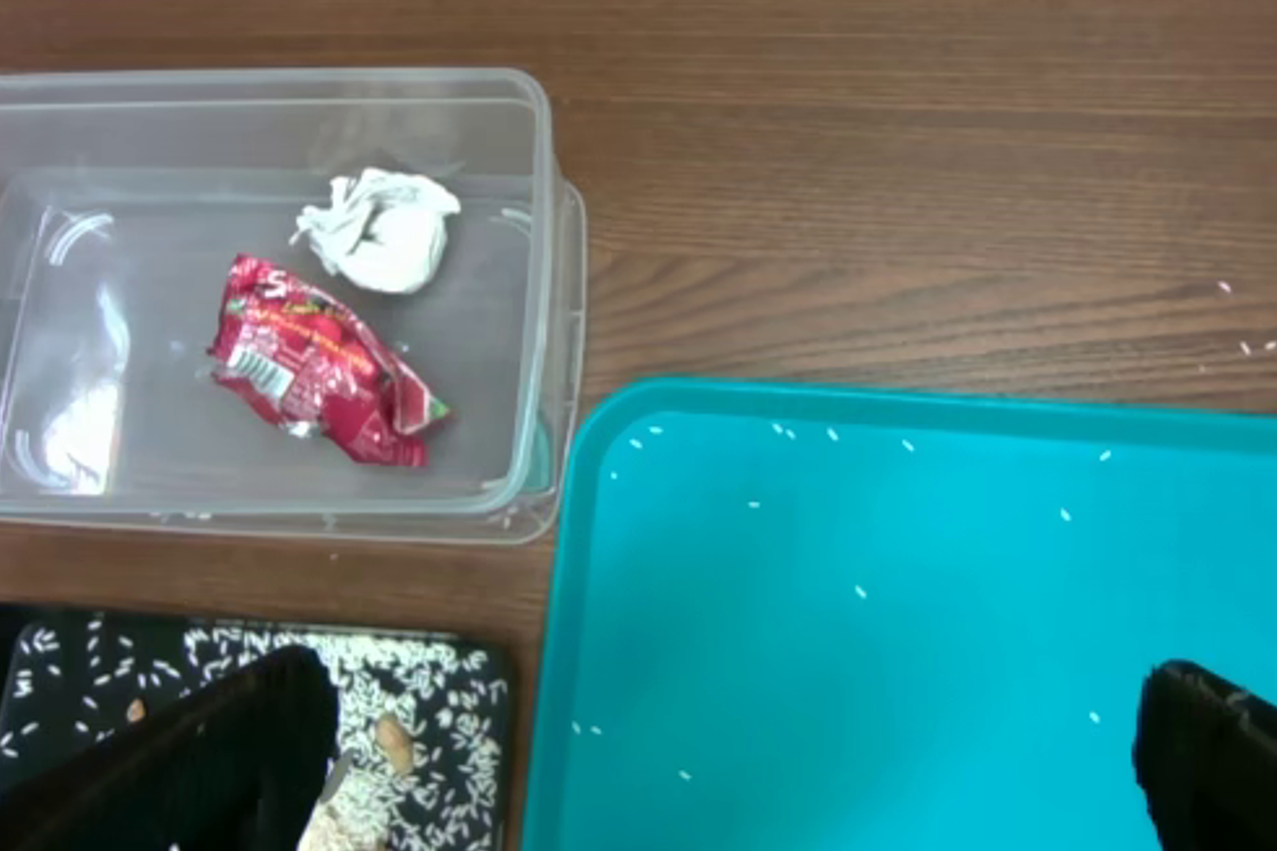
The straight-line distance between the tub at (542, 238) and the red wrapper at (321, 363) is fifteen centimetres.
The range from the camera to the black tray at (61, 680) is forty centimetres.
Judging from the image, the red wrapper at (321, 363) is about eleven centimetres long.
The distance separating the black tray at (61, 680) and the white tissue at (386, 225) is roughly twenty-seven centimetres.
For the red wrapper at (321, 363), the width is six centimetres.
